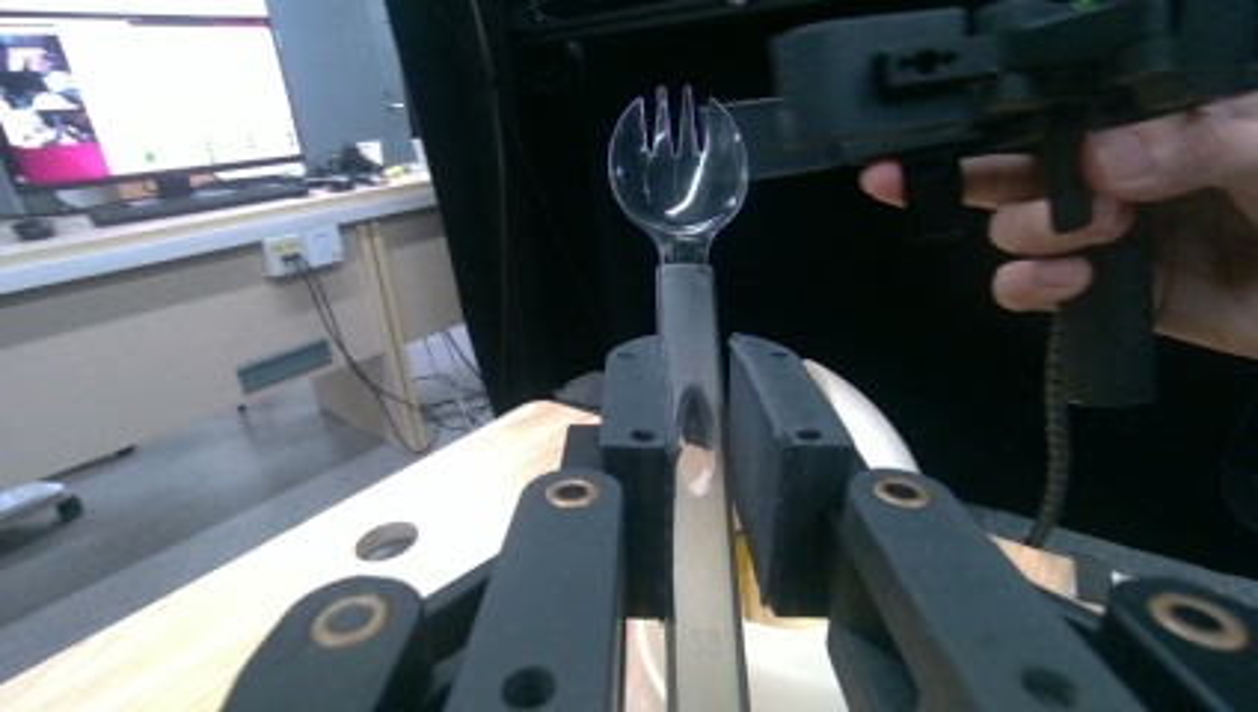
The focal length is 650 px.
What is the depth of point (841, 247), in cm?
117.9
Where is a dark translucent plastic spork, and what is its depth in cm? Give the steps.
Pixel: (677, 176)
Endpoints: (609, 176), (746, 176)
Span in pixels = 746 − 609 = 137 px
Actual span ≈ 2.7 cm
Depth = focal length × actual span / span in pixels = 650 × 2.7 / 137 = 12.8 cm
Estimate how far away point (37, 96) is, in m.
1.445
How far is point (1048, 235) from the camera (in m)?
0.209
